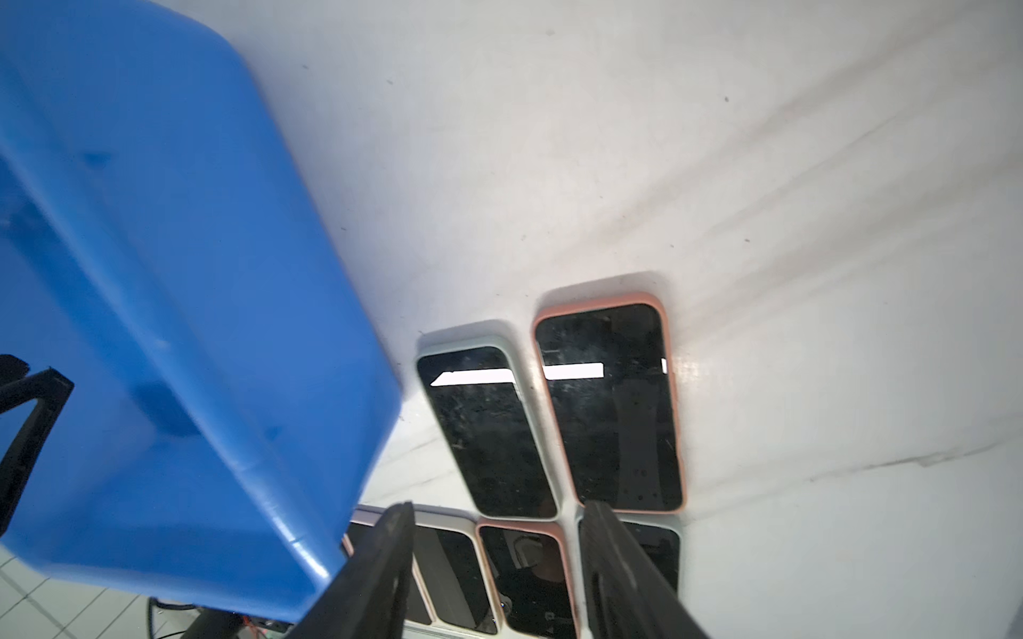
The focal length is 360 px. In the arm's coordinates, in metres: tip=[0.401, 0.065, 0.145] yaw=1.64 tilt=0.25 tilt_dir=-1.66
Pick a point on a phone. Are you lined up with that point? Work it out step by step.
Phone: pixel (602, 342)
Where the gripper would land: (556, 323)
Gap right in the image ≈ 0.026 m
Gap up in the image ≈ -0.009 m
Image right, in the arm's axes = (cos(yaw), sin(yaw)) = (cos(1.64), sin(1.64)) = (-0.069, 0.998)
Image up, in the arm's axes = (-sin(yaw), cos(yaw)) = (-0.998, -0.069)
Move = gap right × image right + gap up × image up = 0.026 × (-0.069, 0.998) + (-0.009) × (-0.998, -0.069) = (0.007, 0.027) m
Target = tip + move = (0.401, 0.065) + (0.007, 0.027) = (0.408, 0.092) m
Distance to move = √(0.007² + 0.027²) = 0.028 m
Lined up (within 0.02 m)? 0.028 ≥ 0.02, so no
